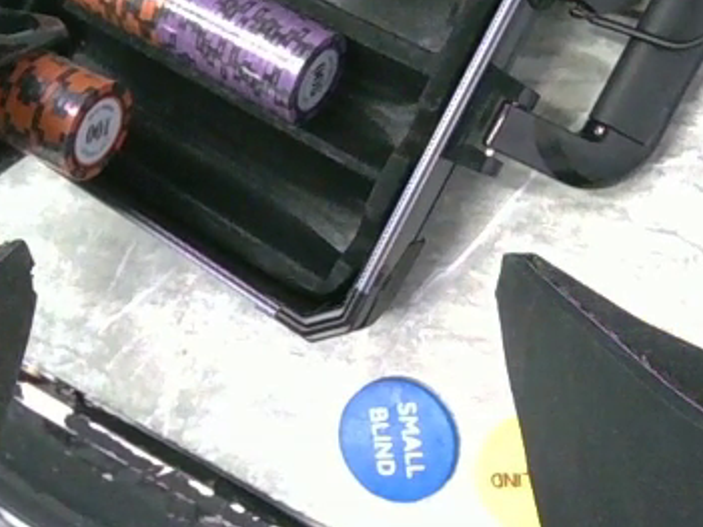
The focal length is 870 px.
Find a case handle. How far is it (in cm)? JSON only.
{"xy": [671, 23], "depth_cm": 30.1}
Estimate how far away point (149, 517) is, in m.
0.396
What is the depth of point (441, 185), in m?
0.323
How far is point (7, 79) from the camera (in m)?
0.319
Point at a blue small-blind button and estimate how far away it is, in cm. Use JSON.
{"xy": [399, 439], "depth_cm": 35.0}
